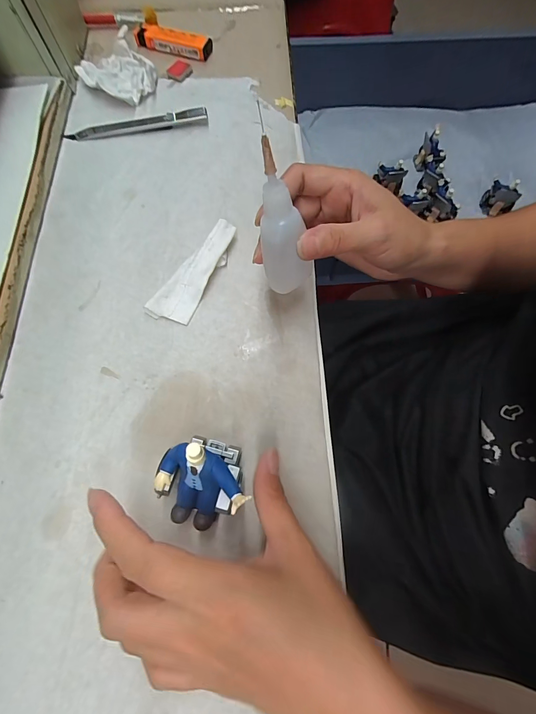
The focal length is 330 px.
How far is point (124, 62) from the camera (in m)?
0.321
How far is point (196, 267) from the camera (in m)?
0.251
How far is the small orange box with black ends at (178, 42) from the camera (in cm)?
34.8
